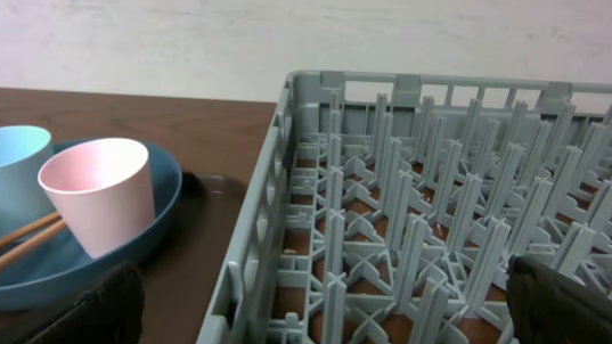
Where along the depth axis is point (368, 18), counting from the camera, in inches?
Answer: 20.6 inches
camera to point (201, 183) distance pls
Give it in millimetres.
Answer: 402 millimetres
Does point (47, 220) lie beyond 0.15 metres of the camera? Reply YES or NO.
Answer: YES
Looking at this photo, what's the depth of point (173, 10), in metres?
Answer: 0.546 metres
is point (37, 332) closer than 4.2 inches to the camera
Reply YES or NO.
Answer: YES
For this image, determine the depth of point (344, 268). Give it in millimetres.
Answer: 309 millimetres
